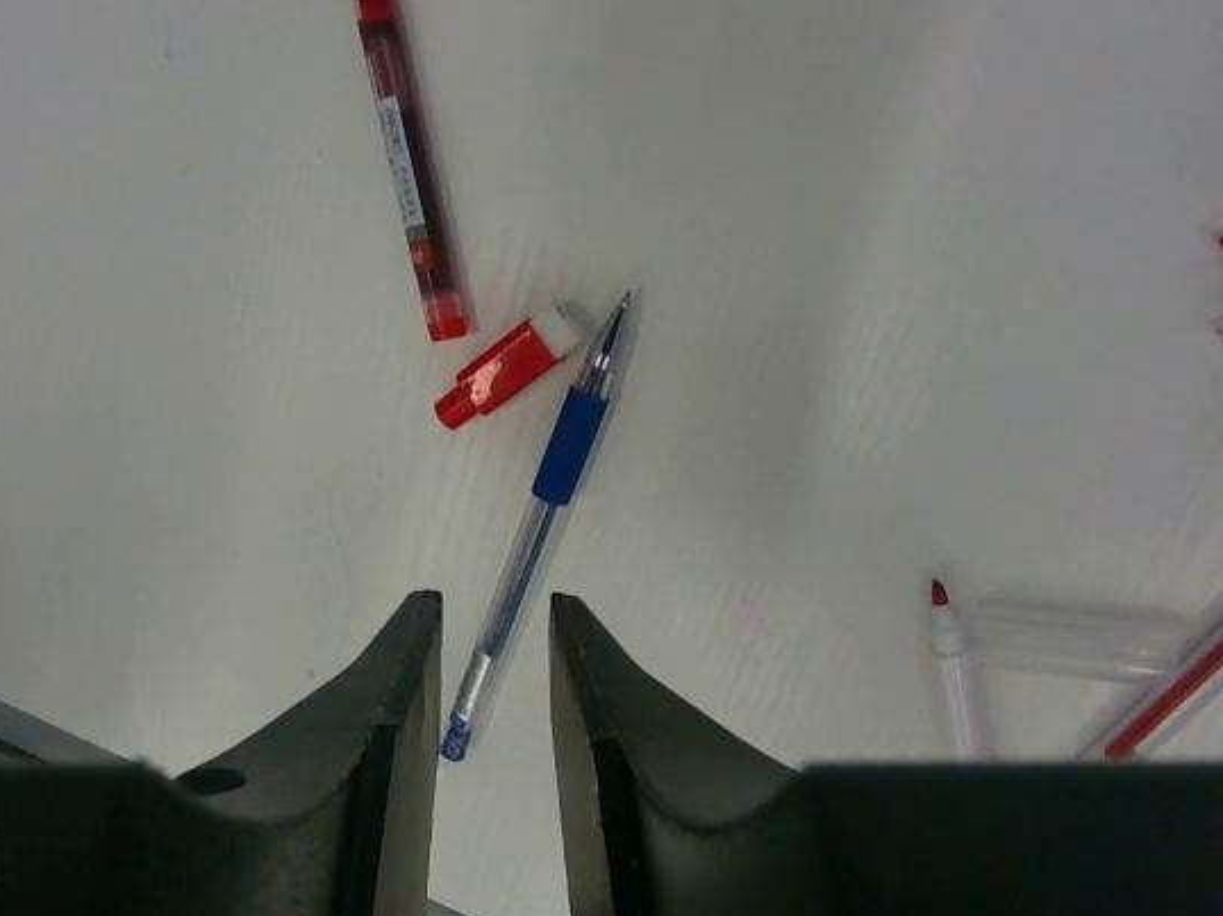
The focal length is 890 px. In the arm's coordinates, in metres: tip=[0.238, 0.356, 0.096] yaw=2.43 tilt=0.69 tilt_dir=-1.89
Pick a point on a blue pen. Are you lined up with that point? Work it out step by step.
Blue pen: at (573, 435)
Going straight down, the gripper lands at: (600, 501)
Error right in the image: about -0.005 m
Error up in the image: about 0.018 m
Image right, in the arm's axes = (cos(yaw), sin(yaw)) = (cos(2.43), sin(2.43)) = (-0.757, 0.653)
Image up, in the arm's axes = (-sin(yaw), cos(yaw)) = (-0.653, -0.757)
Move = error right * image right + error up * image up = -0.005 * (-0.757, 0.653) + 0.018 * (-0.653, -0.757) = (-0.008, -0.017) m
New position = tip + move = (0.238, 0.356) + (-0.008, -0.017) = (0.230, 0.339) m
Length of the move = sqrt((-0.008)^2 + (-0.017)^2) = 0.019 m
Lined up (within 0.02 m)? 0.019 < 0.02, so yes
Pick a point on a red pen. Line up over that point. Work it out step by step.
Red pen: at (383, 35)
Going straight down, the gripper lands at: (600, 501)
Error right in the image: about -0.050 m
Error up in the image: about 0.111 m
Image right, in the arm's axes = (cos(yaw), sin(yaw)) = (cos(2.43), sin(2.43)) = (-0.757, 0.653)
Image up, in the arm's axes = (-sin(yaw), cos(yaw)) = (-0.653, -0.757)
Move = error right * image right + error up * image up = -0.050 * (-0.757, 0.653) + 0.111 * (-0.653, -0.757) = (-0.035, -0.117) m
New position = tip + move = (0.238, 0.356) + (-0.035, -0.117) = (0.203, 0.239) m
Length of the move = sqrt((-0.035)^2 + (-0.117)^2) = 0.122 m
Lined up before moving (within 0.02 m)? 0.122 >= 0.02, so no
